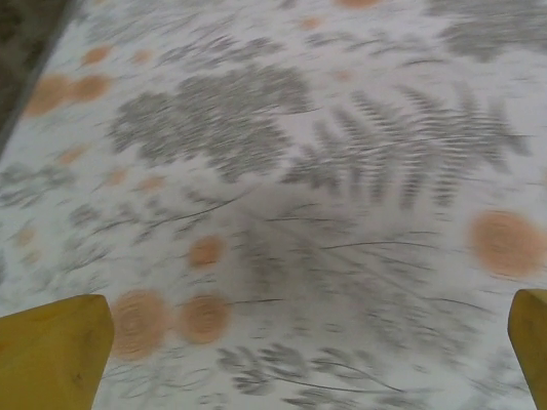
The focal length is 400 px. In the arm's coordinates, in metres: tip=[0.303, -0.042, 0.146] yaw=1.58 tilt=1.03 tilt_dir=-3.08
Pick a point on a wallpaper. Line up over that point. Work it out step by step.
Wallpaper: pixel (306, 138)
Spot straight below the gripper: (335, 370)
Gap right in the image: about -0.013 m
Gap up in the image: about 0.144 m
Image right, in the arm's axes = (cos(yaw), sin(yaw)) = (cos(1.58), sin(1.58)) = (-0.009, 1.000)
Image up, in the arm's axes = (-sin(yaw), cos(yaw)) = (-1.000, -0.009)
Move = gap right * image right + gap up * image up = -0.013 * (-0.009, 1.000) + 0.144 * (-1.000, -0.009) = (-0.144, -0.014) m
Target = tip + move = (0.303, -0.042) + (-0.144, -0.014) = (0.159, -0.056) m
Length of the move = sqrt((-0.144)^2 + (-0.014)^2) = 0.145 m
Lined up before the move (within 0.02 m)? 0.145 >= 0.02, so no
